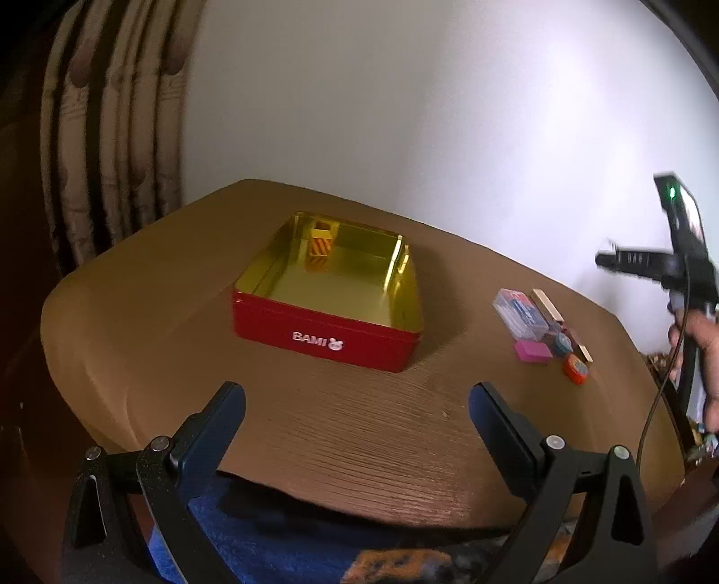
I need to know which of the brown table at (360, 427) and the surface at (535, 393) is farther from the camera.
surface at (535, 393)
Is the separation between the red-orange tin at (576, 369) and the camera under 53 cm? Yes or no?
yes
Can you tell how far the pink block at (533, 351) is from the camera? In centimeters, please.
31.9
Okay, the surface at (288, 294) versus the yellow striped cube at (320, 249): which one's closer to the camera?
surface at (288, 294)
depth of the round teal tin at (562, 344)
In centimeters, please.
34.0
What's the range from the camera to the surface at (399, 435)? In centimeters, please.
20.8
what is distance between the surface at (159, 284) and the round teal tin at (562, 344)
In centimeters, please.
57.5
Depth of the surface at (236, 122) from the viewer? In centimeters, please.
56.3
